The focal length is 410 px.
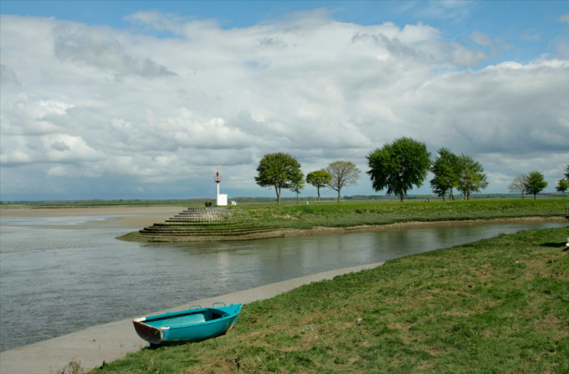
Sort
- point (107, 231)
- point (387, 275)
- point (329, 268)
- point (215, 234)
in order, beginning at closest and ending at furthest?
1. point (387, 275)
2. point (329, 268)
3. point (215, 234)
4. point (107, 231)

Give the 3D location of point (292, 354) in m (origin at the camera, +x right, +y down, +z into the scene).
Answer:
(0.15, 3.30, 8.01)

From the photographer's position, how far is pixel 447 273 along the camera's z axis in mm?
13055

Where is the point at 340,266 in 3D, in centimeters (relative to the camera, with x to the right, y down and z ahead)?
(308, 437, 2244)

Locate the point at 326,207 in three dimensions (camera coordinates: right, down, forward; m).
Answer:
(5.87, 2.92, 56.94)

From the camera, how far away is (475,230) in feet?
137

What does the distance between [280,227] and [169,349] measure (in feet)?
111

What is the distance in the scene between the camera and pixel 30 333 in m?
12.5

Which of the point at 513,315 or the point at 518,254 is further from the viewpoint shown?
the point at 518,254

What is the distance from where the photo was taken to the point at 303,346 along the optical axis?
28.0ft

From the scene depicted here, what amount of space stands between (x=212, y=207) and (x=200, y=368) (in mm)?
36953

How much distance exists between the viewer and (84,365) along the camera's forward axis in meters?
9.30

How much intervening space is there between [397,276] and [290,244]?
20.5m

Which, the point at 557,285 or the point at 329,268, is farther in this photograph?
the point at 329,268

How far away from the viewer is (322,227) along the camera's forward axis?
44906mm

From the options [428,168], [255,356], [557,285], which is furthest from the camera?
[428,168]

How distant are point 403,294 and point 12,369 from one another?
9.89 m

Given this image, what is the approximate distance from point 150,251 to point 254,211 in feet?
54.4

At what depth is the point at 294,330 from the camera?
9.56 m

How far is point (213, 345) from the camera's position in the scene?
360 inches

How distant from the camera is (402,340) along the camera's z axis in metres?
8.23

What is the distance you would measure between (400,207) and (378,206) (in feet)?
10.7

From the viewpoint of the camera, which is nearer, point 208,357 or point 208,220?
point 208,357
